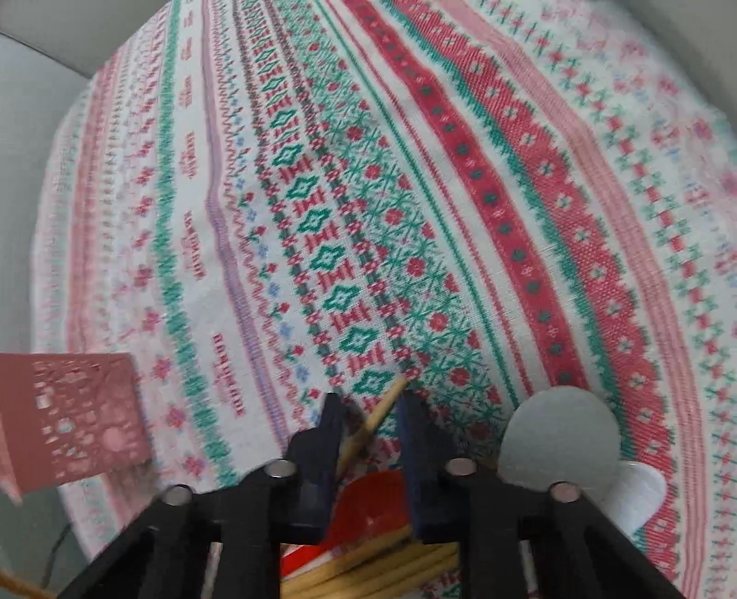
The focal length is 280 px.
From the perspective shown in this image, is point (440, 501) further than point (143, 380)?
No

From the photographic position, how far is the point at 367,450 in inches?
4.79

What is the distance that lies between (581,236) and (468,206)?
0.045 m

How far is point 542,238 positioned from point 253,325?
0.404ft

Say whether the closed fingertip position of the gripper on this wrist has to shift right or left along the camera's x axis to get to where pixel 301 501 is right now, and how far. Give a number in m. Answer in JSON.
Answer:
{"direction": "left", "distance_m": 0.018}

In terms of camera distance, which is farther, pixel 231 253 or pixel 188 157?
pixel 188 157

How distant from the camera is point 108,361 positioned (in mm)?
163

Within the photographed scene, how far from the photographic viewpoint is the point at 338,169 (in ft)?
0.439

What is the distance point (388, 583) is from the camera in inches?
3.99

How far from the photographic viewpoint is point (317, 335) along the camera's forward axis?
0.428 feet

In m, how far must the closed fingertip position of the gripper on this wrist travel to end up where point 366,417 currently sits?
0.009

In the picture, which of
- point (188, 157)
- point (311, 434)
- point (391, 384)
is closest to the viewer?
point (311, 434)

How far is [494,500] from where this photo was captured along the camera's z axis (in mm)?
64

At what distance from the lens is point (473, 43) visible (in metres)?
0.120

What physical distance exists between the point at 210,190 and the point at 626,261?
0.196m

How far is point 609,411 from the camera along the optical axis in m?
0.096

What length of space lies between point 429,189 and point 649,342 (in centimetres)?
10.6

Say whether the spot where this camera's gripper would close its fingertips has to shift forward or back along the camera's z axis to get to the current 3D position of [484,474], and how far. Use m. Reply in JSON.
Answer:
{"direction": "back", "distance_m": 0.056}

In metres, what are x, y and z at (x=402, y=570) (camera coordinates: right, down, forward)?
(0.013, 0.105, 0.102)

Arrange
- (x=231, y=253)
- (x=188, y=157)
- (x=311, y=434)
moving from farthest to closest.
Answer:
(x=188, y=157) > (x=231, y=253) > (x=311, y=434)

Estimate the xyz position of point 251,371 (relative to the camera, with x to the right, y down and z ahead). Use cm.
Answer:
(-5.2, 2.8, 13.9)

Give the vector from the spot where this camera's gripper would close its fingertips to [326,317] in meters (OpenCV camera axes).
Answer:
(-0.018, -0.033, 0.001)

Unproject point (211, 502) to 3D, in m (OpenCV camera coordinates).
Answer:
(-0.039, 0.048, 0.065)

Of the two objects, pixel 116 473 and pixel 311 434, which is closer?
pixel 311 434

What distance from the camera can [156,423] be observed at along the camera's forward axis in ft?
0.511

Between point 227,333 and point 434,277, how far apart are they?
3.76 inches

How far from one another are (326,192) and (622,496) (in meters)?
0.180
